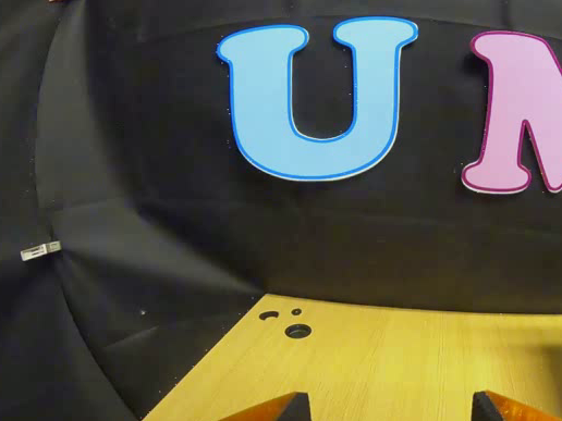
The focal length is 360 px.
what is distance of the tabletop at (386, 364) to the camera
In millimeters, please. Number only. 506
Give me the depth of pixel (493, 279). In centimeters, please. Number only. 53.7
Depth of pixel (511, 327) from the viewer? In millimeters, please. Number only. 527
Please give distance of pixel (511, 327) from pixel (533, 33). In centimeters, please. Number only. 61.9
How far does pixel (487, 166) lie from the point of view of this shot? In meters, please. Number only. 0.468
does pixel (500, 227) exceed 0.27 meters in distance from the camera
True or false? true
